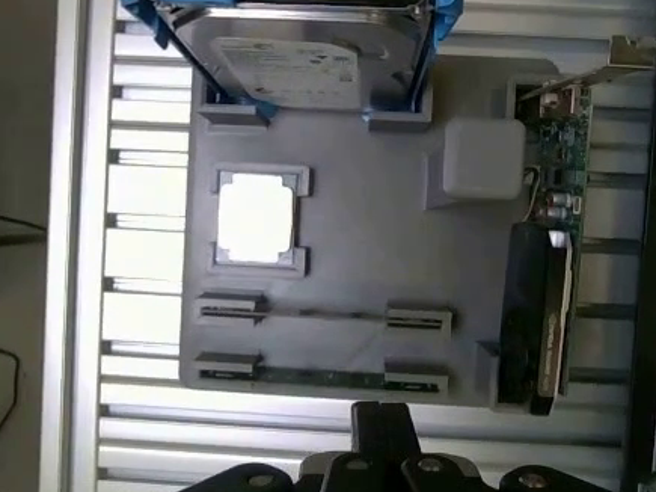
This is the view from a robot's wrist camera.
What is the depth value of the grey holder at pixel column 352, row 172?
Options: 60 inches | 29 inches | 14 inches | 124 inches

14 inches

Of pixel column 302, row 421 and pixel column 38, row 402, which sits deeper in the scene?
Options: pixel column 302, row 421 | pixel column 38, row 402

pixel column 38, row 402

Please compute the straight-line distance between pixel column 552, row 192 and the grey holder at pixel column 352, row 172.
Options: 5 inches | 8 inches

5 inches

how far between pixel column 26, row 204 and pixel column 136, row 397
Options: 39 inches | 25 inches

39 inches

